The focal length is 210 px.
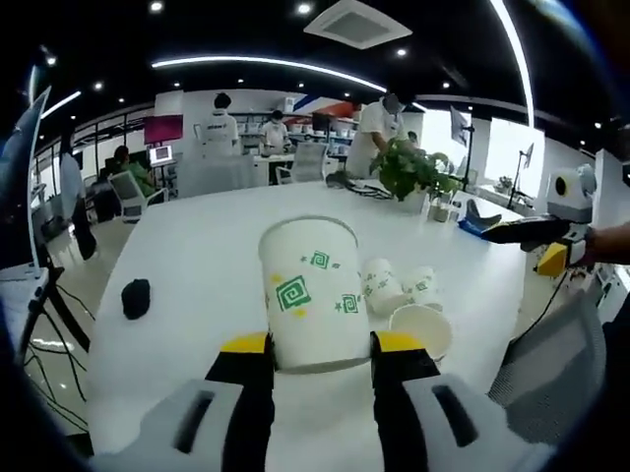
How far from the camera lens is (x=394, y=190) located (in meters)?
0.826

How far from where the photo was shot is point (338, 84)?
472.0 centimetres

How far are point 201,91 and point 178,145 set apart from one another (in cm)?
144.1

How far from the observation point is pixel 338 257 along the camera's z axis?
0.358ft

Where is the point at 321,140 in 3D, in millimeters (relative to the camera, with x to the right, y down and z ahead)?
(52, -2449, 4927)

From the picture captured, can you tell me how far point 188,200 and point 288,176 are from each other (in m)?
1.753

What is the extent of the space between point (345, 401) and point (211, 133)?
2506 millimetres

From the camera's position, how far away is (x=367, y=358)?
0.279ft

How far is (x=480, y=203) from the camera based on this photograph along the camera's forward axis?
1305 millimetres

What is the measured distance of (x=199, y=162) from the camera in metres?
0.907

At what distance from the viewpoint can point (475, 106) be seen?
344.5 centimetres

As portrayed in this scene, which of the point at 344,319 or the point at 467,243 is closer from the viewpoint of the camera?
the point at 344,319

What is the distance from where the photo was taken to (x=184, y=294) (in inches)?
12.50

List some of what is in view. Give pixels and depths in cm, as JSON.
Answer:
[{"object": "potted plant", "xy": [411, 171], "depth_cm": 71.1}, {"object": "white tabletop", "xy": [198, 256], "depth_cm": 43.7}, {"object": "white paper cup", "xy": [312, 293], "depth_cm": 9.4}]

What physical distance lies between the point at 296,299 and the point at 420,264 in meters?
0.458

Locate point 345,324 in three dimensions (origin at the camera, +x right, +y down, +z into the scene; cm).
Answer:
(1.2, 4.0, 8.8)

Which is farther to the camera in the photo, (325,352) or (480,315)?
(480,315)
